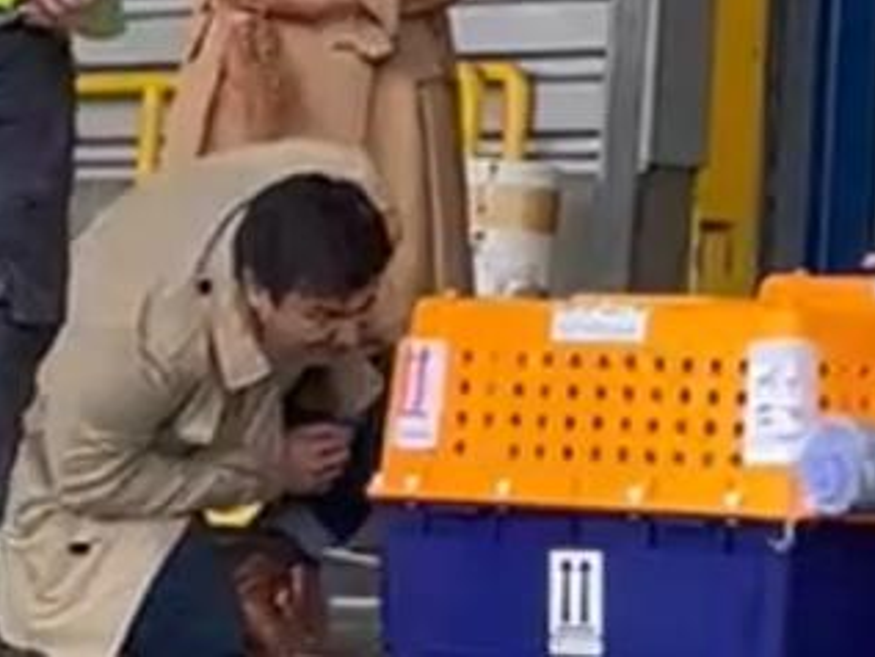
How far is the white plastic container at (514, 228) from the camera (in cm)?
918.0
